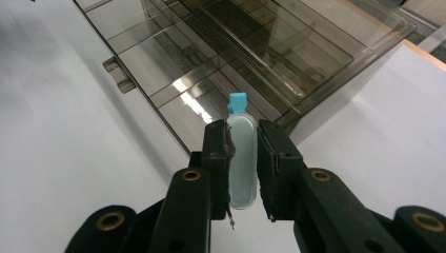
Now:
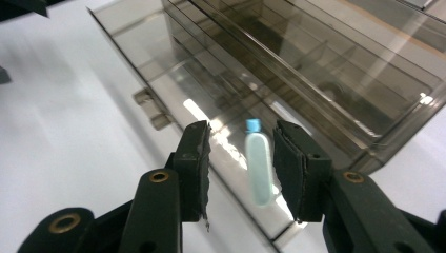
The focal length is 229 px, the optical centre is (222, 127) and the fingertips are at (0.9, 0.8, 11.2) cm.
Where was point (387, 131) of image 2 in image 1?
[311, 91]
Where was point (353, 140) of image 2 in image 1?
[283, 100]
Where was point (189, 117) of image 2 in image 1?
[158, 84]
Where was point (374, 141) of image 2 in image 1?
[299, 100]
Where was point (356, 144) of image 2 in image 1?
[285, 103]
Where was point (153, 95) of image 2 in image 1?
[120, 63]
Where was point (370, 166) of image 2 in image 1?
[294, 118]
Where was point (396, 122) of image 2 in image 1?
[319, 85]
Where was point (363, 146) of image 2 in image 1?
[290, 104]
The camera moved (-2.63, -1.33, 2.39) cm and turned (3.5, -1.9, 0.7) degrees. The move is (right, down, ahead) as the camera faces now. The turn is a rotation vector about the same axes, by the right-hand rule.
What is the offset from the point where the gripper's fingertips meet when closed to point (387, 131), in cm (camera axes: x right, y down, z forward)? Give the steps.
Same point in image 1: (311, 91)
Lens distortion: small
Corrected for the turn = (311, 91) rotated by (-3.5, 1.9, -0.7) degrees = (319, 104)
Shift in x = 319 - 387 = -68 px
Pixels from centre = 319 - 222 = 97 px
Depth = (focal length * move right - pixels from centre * move ahead) / shift = (229 * (-2.63) - 97 * 2.39) / (-68) = (-602.27 - 231.83) / (-68) = -834.1 / (-68) = 12.3 cm
Right of the camera = (x - centre x) * depth / focal length = (387 - 222) * 12.3 / 229 = 8.9 cm
Down from the camera = (y - centre y) * depth / focal length = (131 - 127) * 12.3 / 229 = 0.2 cm
Offset = (right, down, depth) - fingertips = (8.9, 0.2, 12.3) - (0.9, 0.8, 11.2) = (8.0, -0.6, 1.1) cm
Would closing now pinch that exact spot? no
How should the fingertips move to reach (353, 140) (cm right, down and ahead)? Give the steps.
Same point in image 1: (283, 100)
Lens distortion: small
Corrected for the turn = (283, 100) rotated by (-3.5, 1.9, -0.7) degrees = (291, 113)
Shift in x = 291 - 353 = -62 px
Pixels from centre = 291 - 222 = 69 px
Depth = (focal length * move right - pixels from centre * move ahead) / shift = (229 * (-2.63) - 69 * 2.39) / (-62) = (-602.27 - 164.91) / (-62) = -767.18 / (-62) = 12.4 cm
Right of the camera = (x - centre x) * depth / focal length = (353 - 222) * 12.4 / 229 = 7.1 cm
Down from the camera = (y - centre y) * depth / focal length = (140 - 127) * 12.4 / 229 = 0.7 cm
Offset = (right, down, depth) - fingertips = (7.1, 0.7, 12.4) - (0.9, 0.8, 11.2) = (6.2, -0.1, 1.2) cm
Would closing now pinch that exact spot? no
